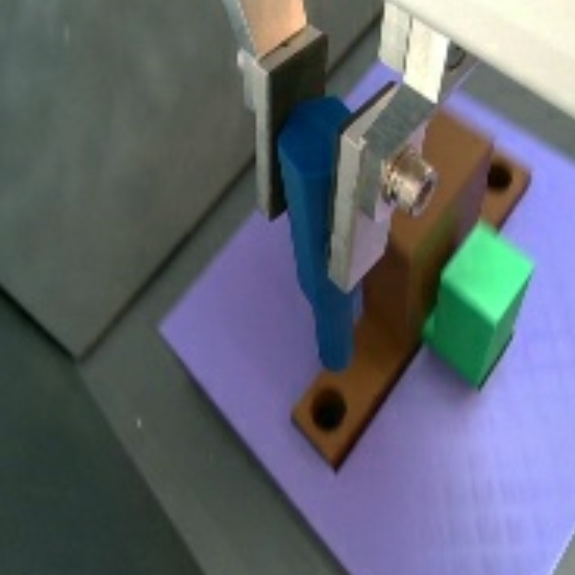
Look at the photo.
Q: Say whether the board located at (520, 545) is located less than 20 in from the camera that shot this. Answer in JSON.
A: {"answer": true}
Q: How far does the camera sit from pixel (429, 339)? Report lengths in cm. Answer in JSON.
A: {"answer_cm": 26.7}
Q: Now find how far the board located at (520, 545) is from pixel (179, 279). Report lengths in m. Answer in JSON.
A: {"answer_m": 0.274}
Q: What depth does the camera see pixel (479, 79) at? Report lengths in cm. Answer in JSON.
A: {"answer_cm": 41.7}
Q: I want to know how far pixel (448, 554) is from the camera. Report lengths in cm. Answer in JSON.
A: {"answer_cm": 22.7}
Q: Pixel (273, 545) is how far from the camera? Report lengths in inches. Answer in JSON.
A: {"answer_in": 11.6}
